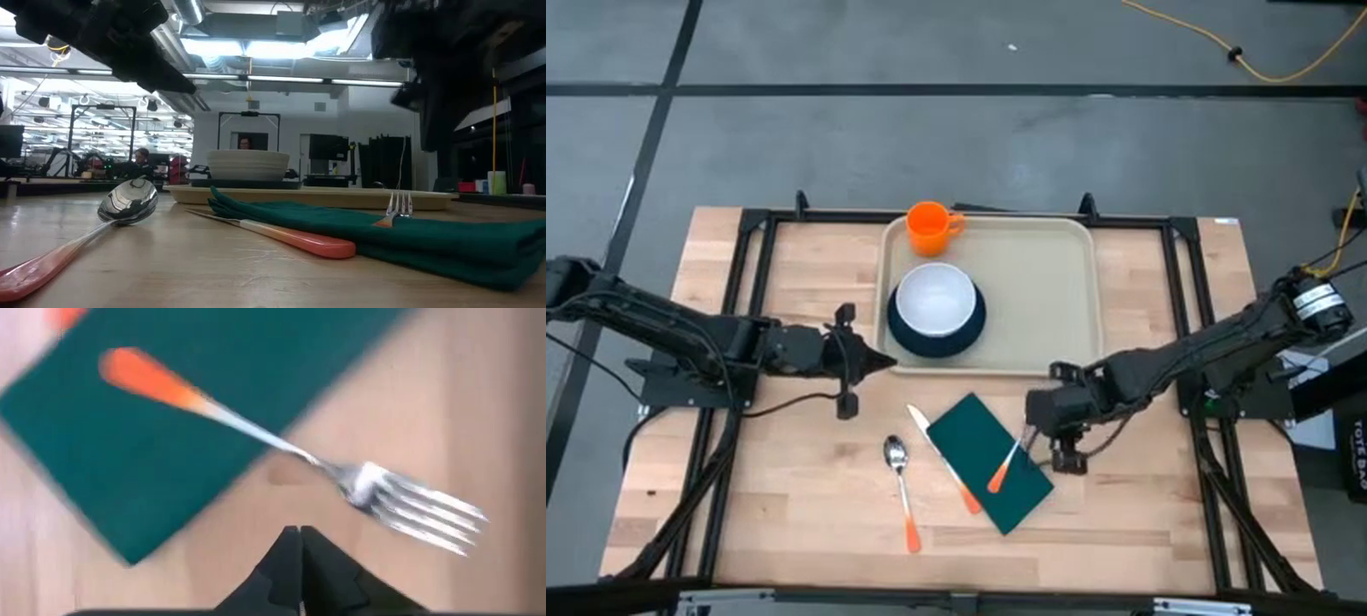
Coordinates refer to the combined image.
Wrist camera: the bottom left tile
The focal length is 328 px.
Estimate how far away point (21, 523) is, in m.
0.18
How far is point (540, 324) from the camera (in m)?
0.15
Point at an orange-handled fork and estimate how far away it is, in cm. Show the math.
Position in the image: (244, 423)
Edge pixels: (100, 362), (474, 537)
Span in the image = sqrt((474 - 100)^2 + (537 - 362)^2) = 413 px
True span ≈ 20.2 cm
Depth = focal length * true span / span in the image = 328 * 20.2 / 413 = 16.0 cm
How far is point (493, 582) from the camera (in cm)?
14.7
